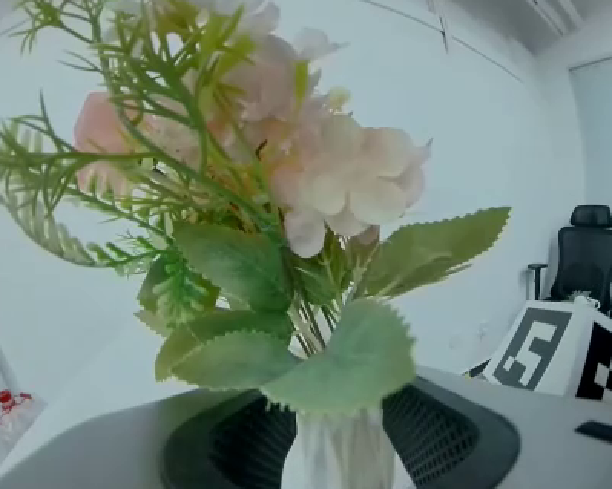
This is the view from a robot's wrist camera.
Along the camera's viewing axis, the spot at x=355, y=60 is 855 mm out.
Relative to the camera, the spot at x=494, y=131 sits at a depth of 982 mm.
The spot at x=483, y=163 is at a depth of 975 mm.
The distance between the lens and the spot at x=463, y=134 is 954 mm.
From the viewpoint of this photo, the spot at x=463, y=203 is 969 mm away.
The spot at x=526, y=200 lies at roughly 935 mm from the camera.
